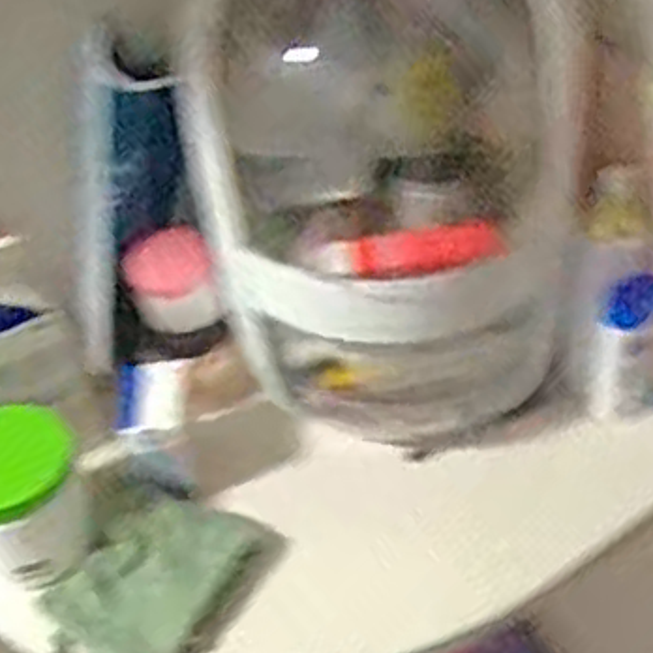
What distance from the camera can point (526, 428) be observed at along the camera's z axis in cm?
79.2

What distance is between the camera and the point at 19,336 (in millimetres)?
753

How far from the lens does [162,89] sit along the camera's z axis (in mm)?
711

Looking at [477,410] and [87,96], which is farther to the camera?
[477,410]

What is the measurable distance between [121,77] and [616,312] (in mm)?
362

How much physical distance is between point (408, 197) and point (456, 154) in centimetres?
4.2

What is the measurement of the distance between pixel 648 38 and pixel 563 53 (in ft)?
0.177

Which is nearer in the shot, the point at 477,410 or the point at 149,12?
the point at 149,12

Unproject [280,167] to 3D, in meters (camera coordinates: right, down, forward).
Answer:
(-0.028, -0.101, 0.696)

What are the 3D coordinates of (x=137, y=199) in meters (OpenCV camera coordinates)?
(-0.125, -0.084, 0.740)

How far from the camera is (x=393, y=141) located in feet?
2.270

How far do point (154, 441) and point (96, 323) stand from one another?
9.1 centimetres

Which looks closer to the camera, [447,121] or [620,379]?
[447,121]

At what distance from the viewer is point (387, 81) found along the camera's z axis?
0.678m

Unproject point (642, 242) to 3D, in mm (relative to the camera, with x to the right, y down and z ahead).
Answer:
(214, -57, 709)

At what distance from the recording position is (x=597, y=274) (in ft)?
2.364

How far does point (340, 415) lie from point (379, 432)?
3.1 centimetres

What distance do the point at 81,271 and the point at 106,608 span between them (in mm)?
225

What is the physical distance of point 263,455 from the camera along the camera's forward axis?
0.806 metres

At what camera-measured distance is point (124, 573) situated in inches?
28.79

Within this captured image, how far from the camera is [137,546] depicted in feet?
2.424
